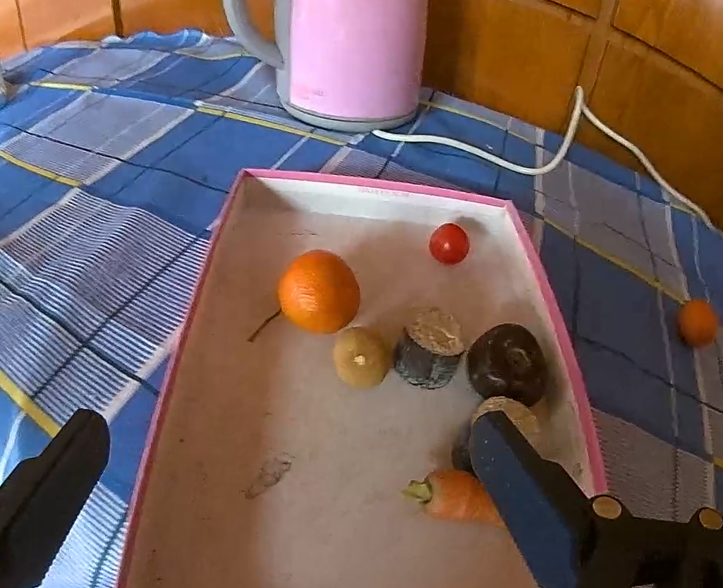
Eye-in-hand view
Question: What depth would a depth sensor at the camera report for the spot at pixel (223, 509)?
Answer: 15.5 cm

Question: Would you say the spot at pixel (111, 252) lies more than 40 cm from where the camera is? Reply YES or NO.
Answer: NO

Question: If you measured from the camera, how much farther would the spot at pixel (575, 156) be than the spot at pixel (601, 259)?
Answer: 12.1 cm

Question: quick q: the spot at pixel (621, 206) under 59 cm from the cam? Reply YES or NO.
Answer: YES

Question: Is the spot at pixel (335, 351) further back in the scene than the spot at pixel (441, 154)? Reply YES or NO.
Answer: NO

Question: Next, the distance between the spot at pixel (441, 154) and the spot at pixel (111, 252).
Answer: 28.7 cm

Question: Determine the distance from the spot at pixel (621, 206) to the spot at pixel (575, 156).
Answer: 8.5 cm

